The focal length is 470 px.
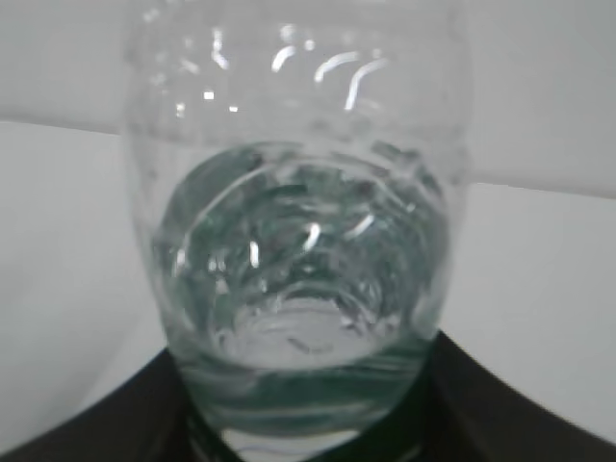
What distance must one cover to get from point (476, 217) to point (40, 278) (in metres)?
0.405

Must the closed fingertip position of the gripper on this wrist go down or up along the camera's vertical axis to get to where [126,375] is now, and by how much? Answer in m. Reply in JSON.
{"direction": "down", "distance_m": 0.086}

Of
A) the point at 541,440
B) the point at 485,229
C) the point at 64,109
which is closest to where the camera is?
the point at 541,440

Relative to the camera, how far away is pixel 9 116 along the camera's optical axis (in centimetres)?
63.3

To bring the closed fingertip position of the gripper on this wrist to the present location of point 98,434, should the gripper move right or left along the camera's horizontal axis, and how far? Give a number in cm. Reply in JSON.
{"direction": "left", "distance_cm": 2.8}

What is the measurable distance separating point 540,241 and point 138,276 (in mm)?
367

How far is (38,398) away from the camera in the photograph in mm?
312

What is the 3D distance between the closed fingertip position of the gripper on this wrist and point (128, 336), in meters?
0.277

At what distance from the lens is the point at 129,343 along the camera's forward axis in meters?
0.349

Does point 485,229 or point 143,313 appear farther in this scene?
point 485,229

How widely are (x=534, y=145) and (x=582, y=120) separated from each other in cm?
4.9

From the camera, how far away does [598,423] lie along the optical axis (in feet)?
0.977

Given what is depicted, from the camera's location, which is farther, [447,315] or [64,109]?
[64,109]

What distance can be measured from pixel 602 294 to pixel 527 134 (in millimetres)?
181

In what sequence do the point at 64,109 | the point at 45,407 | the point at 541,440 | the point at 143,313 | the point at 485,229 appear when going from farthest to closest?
the point at 64,109 → the point at 485,229 → the point at 143,313 → the point at 45,407 → the point at 541,440

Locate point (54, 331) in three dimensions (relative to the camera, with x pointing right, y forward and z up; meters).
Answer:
(-0.192, 0.357, -0.088)

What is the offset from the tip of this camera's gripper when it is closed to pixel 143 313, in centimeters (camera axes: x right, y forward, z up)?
(-12.9, 25.1, -5.3)

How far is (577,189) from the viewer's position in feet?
1.705

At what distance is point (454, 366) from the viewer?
8.4cm

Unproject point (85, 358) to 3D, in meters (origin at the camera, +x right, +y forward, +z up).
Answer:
(-0.160, 0.337, -0.103)

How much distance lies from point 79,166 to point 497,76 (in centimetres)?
46.1

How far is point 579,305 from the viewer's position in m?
0.380

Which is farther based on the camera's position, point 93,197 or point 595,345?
point 93,197

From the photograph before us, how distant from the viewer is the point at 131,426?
0.067 meters

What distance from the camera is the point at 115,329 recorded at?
359 millimetres

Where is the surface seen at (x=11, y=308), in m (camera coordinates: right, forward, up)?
(-0.236, 0.375, -0.075)
